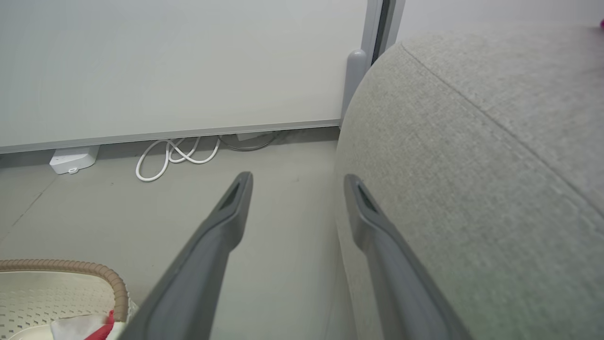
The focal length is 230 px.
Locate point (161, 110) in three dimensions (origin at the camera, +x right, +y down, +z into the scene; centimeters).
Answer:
(-30.5, -12.8, 50.4)

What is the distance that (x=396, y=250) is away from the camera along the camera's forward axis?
0.068 m

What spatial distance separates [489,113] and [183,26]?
0.475 m

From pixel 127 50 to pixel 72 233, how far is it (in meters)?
0.370

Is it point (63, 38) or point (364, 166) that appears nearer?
point (364, 166)

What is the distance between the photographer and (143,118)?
0.511 meters

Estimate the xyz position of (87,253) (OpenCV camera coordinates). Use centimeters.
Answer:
(-38.8, 15.5, 40.4)

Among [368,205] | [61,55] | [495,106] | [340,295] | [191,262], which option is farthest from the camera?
[61,55]

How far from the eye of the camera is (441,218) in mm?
108

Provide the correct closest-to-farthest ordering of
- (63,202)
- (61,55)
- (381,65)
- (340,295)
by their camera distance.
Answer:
1. (381,65)
2. (340,295)
3. (61,55)
4. (63,202)

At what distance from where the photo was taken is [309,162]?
0.584 meters

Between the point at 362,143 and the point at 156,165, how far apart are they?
0.557 m

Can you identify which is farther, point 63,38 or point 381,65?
point 63,38

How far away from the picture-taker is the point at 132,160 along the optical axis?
23.29 inches

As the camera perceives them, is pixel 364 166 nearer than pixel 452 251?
No

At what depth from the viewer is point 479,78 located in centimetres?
12.6

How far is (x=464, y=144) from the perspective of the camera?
0.361 feet

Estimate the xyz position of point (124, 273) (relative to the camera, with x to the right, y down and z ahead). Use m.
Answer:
(-0.296, 0.178, 0.380)

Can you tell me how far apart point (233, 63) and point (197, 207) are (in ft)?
0.993

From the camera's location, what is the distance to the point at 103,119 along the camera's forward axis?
499mm

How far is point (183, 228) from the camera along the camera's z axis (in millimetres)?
446

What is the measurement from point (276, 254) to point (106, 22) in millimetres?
499

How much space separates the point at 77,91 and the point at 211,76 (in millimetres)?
276
